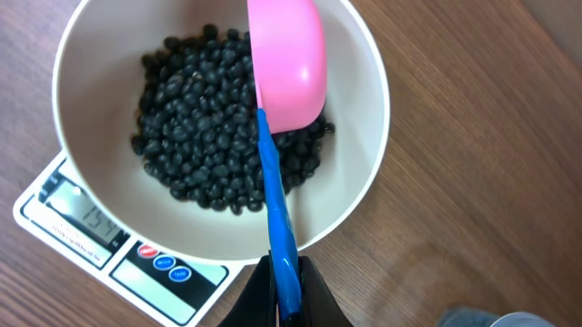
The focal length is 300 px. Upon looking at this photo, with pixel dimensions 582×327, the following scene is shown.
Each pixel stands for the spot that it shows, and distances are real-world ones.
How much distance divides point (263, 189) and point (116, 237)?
0.111 meters

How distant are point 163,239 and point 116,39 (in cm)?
11.1

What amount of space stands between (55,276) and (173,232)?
0.448 feet

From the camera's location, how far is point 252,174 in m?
0.197

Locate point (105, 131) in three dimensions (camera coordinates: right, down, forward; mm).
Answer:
(-101, -18, 162)

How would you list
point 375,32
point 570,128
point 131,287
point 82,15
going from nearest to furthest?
point 82,15 < point 131,287 < point 375,32 < point 570,128

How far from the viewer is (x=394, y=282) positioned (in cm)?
27.7

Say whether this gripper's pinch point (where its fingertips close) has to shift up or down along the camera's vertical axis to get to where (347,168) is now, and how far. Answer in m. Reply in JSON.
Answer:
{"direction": "up", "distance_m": 0.031}

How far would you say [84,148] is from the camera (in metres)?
0.141

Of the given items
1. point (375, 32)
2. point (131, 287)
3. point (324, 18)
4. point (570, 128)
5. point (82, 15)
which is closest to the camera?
point (82, 15)

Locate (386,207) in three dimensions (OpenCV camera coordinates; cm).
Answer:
(9.3, 4.2, 27.9)

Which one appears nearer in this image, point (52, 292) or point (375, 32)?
point (52, 292)

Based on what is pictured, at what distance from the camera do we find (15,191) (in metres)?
0.212

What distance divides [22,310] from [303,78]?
25.7cm

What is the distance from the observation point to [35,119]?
21.7 cm

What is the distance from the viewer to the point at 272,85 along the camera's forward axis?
0.411ft

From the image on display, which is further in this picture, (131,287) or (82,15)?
(131,287)

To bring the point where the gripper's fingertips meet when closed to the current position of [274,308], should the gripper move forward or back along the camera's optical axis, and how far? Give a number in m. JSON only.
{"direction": "back", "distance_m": 0.030}

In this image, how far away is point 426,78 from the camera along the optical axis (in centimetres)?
29.6

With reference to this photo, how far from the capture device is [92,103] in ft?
0.500

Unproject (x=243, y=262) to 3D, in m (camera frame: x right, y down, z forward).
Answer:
(-0.022, 0.049, 0.145)

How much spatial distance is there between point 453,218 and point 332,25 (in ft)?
0.754

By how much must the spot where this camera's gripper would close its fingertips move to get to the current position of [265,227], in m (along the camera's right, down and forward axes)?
(-0.014, 0.005, 0.086)

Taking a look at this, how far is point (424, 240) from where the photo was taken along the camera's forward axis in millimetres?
286

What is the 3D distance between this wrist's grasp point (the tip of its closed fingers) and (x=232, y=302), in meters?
0.174

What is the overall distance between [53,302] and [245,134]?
0.191m

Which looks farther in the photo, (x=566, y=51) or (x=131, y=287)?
(x=566, y=51)
